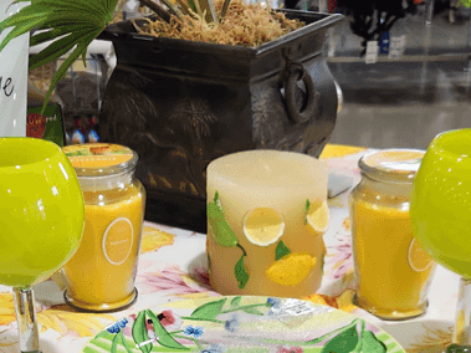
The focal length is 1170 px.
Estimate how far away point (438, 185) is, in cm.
84.4
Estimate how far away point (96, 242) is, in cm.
100.1
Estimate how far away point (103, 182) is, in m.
0.994
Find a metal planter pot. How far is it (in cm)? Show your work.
Location: (215, 107)
Opposite edges: (108, 139), (329, 70)
Span in the image = sqrt((329 - 108)^2 + (139 - 70)^2) = 232 px
Actual span: about 23.0 cm
Depth = focal length * actual span / span in the image = 1170 * 23.0 / 232 = 116.0 cm
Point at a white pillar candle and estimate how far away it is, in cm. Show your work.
Location: (266, 223)
Opposite edges: (266, 295), (267, 151)
Span in the image = sqrt((267 - 266)^2 + (295 - 151)^2) = 144 px
Actual span: about 12.6 cm
Depth = focal length * actual span / span in the image = 1170 * 12.6 / 144 = 102.4 cm
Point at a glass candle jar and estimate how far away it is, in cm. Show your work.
Location: (388, 238)
Opposite edges: (383, 151), (393, 320)
Span in the image = sqrt((393 - 383)^2 + (320 - 151)^2) = 169 px
Actual span: about 14.4 cm
Depth = focal length * actual span / span in the image = 1170 * 14.4 / 169 = 99.7 cm
